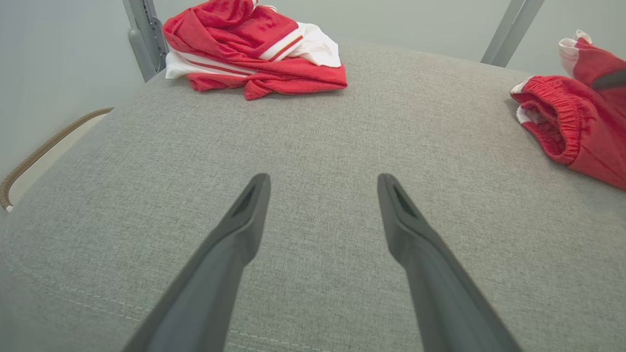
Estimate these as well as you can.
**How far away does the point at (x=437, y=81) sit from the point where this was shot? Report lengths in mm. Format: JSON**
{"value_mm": 355}

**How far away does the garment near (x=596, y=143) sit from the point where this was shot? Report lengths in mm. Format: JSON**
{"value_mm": 228}

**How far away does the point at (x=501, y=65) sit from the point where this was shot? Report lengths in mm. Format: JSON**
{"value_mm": 722}

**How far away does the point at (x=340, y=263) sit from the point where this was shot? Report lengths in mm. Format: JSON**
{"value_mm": 192}

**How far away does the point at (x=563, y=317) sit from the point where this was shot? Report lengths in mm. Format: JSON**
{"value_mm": 180}

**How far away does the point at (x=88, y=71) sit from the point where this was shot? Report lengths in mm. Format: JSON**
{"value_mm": 580}

